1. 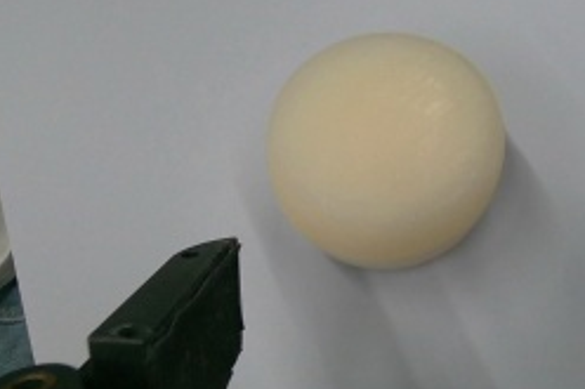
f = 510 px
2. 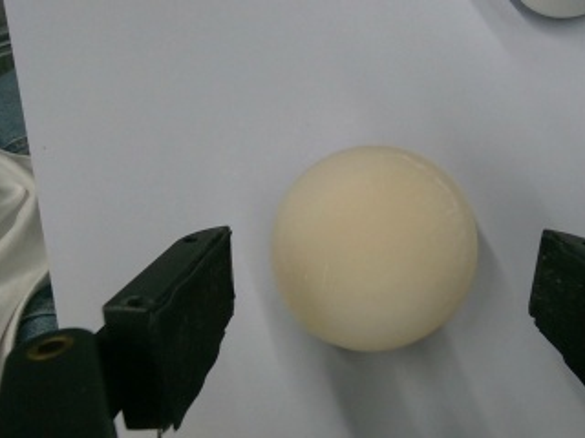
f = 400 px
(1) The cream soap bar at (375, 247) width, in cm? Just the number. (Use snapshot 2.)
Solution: 6.2
